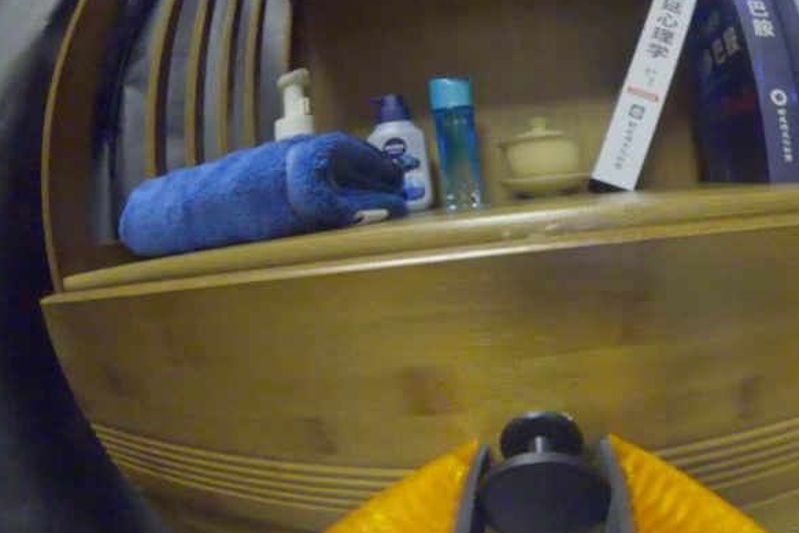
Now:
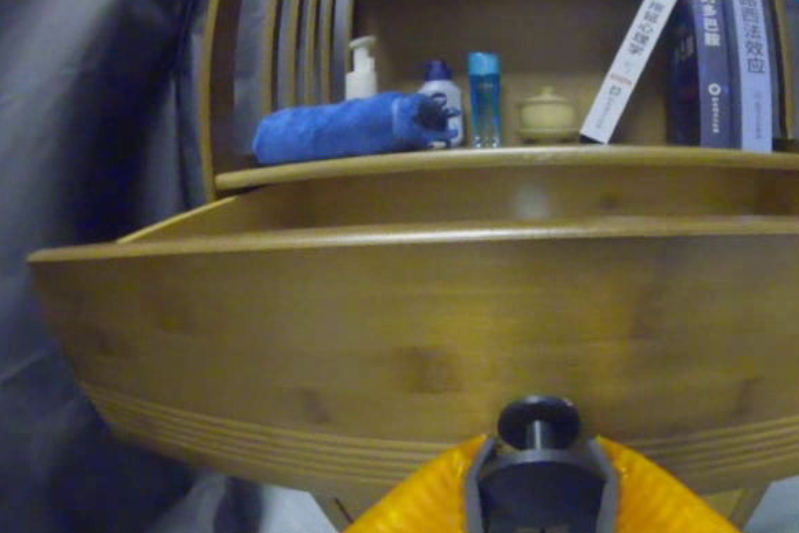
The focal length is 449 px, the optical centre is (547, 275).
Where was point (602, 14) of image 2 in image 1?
[604, 24]
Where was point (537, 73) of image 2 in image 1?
[529, 104]
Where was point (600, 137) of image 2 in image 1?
[622, 181]
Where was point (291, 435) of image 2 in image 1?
moved
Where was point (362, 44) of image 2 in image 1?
[292, 81]
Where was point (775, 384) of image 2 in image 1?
moved
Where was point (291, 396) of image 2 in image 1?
moved
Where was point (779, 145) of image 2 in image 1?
out of view
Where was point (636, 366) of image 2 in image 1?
moved
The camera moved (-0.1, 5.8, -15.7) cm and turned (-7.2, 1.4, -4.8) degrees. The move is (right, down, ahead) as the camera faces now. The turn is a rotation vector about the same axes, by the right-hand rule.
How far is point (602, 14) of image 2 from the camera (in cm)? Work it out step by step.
In image 1: (604, 24)
Lens distortion: too large to triangulate
Depth: about 55.8 cm
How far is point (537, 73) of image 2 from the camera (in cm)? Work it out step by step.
In image 1: (529, 104)
Lens distortion: too large to triangulate
Depth: about 58.7 cm
